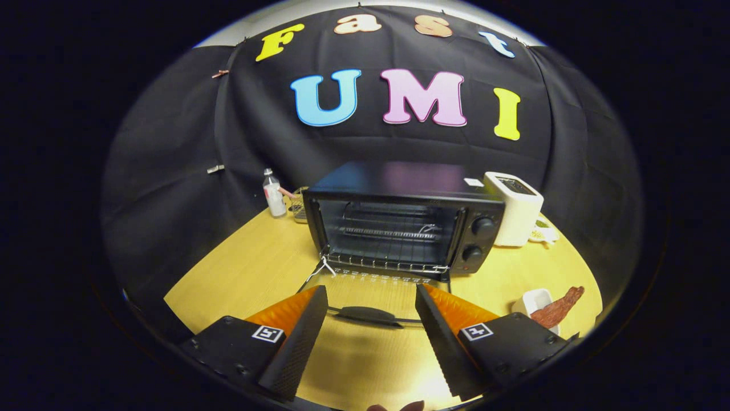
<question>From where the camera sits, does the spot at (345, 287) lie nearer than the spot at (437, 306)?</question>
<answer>Nope.</answer>
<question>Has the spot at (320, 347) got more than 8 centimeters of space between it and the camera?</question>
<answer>Yep.</answer>
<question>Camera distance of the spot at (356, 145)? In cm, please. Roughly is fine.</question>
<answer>75</answer>
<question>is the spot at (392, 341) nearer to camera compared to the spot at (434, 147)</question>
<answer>Yep.</answer>
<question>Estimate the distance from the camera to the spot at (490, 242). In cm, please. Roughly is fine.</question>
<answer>27</answer>
